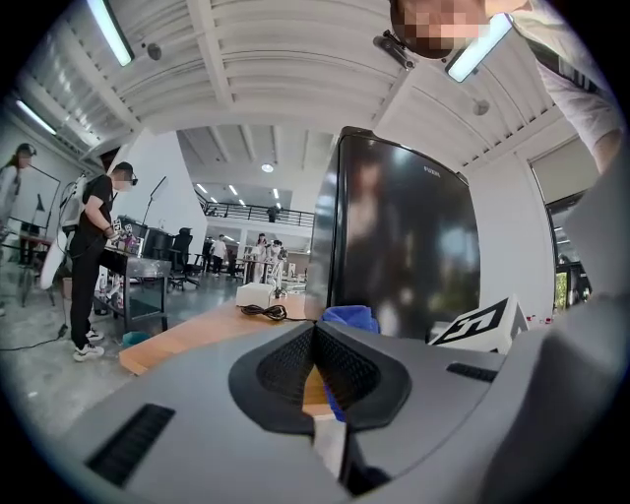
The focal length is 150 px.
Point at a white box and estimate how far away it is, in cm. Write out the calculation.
Position in the image: (257, 294)
Edges: (237, 293), (271, 297)
Span in pixels = sqrt((271 - 237)**2 + (297 - 293)**2) = 34 px
Physical span ~ 14.7 cm
Depth = focal length * physical span / span in pixels = 150 * 14.7 / 34 = 64.9 cm
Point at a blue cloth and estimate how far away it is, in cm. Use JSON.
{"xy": [357, 317], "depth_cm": 18.1}
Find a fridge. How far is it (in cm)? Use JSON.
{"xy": [395, 247], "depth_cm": 23.2}
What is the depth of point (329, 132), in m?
1.613
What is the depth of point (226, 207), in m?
6.302
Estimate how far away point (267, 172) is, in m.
6.361
